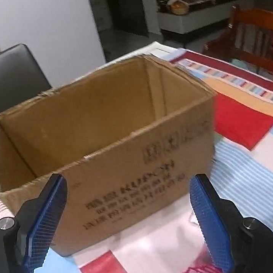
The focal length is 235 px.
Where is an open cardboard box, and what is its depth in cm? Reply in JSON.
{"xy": [131, 148], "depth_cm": 20.1}
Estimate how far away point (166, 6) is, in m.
2.237
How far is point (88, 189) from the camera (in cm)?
20.4
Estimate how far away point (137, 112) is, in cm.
37.2
